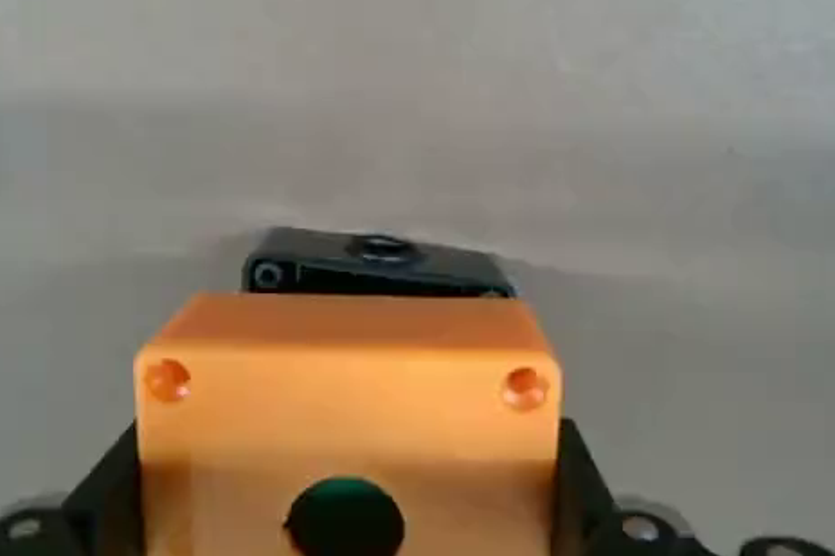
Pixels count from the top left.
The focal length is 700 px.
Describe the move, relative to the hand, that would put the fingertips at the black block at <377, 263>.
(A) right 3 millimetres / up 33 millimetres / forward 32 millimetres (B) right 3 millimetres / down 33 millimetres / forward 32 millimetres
(A)
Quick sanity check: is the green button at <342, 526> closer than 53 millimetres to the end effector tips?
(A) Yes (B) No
(A)
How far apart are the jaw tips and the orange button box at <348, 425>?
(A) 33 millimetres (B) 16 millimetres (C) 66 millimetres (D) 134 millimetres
(A)
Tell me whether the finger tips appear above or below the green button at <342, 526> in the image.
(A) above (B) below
(A)
